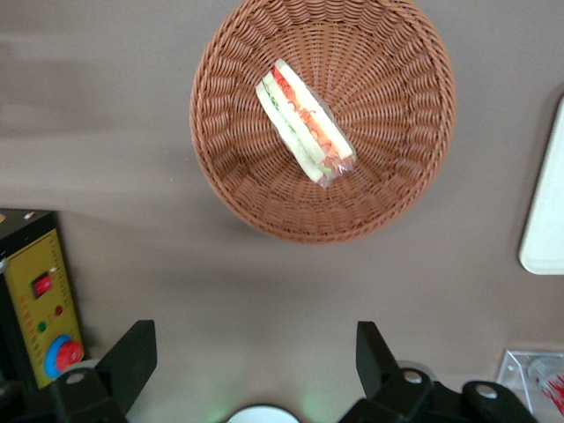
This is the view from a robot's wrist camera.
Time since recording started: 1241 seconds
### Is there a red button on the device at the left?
Yes, the device has a red button.

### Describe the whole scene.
A round woven basket holding a wrapped sandwich sits on a grey surface near the top of the view. A yellow and black control box is at the left, and a white object with rounded corners and a clear container are at the right. Black gripper fingers reach in from the bottom edge.

### depth from camera for the spot at pixel <106, 181>
~46.9 cm

### Say the depth of the tray seen at <545, 212>.
~46.7 cm

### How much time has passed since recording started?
1241 seconds

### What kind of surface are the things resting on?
They are on a smooth, plain grey surface.

### Find the depth of the basket seen at <397, 176>.
~42.7 cm

### How far off is the yellow control box seen at <40, 308> from whoever took this picture?
~45.5 cm

